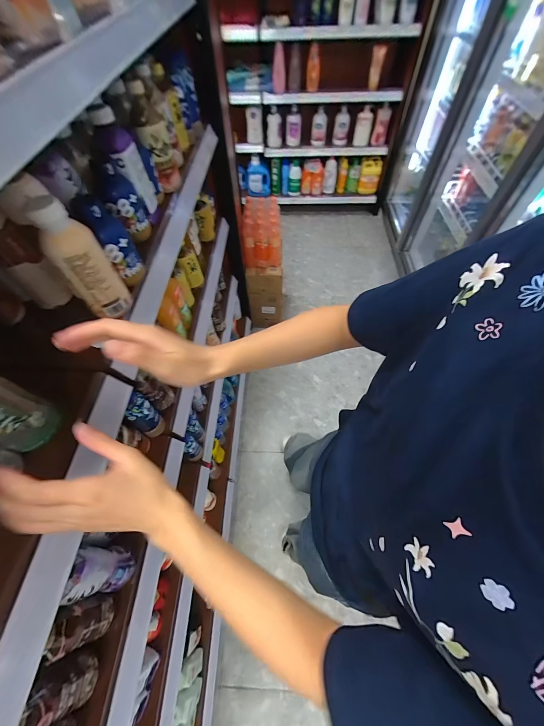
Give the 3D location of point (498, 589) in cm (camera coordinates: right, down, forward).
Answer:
(13.0, 12.9, 16.0)

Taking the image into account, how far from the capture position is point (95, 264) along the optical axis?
0.384 m

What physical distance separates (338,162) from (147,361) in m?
2.747

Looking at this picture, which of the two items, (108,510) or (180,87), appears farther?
(180,87)

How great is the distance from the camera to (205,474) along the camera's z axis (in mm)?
1141

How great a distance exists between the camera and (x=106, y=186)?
48.1 cm

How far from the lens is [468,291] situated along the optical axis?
0.224 meters

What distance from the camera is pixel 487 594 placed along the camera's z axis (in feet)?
0.541

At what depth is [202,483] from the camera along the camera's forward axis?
3.720 ft

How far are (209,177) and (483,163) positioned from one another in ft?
4.915

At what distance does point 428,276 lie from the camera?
296 mm

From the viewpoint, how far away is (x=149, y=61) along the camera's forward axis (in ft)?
1.971

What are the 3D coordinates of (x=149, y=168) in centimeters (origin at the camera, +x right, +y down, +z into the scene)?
(-25.0, -39.8, 57.2)

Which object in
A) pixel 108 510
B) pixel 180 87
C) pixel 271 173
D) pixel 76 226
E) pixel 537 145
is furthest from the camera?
pixel 271 173

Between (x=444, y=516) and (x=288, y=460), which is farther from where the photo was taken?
(x=288, y=460)

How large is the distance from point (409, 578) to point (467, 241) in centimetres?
140.2

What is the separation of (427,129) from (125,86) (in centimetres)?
238.9

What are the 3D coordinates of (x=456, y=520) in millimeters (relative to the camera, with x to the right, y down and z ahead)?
(129, 109, 195)

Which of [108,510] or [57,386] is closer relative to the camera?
[108,510]

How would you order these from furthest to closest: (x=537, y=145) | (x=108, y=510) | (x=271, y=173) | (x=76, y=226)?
(x=271, y=173)
(x=537, y=145)
(x=76, y=226)
(x=108, y=510)

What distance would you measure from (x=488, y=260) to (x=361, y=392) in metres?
1.531

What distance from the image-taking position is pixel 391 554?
22.5cm

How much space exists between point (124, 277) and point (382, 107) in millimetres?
2370
